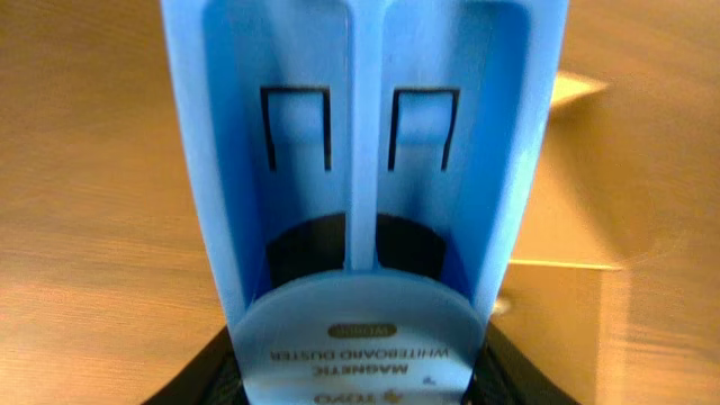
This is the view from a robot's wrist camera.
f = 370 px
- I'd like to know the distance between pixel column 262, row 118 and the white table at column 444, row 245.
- no white table in this image
- Please tell me the depth of the duster at column 360, row 192 as seen from the camera.
- ~61 mm
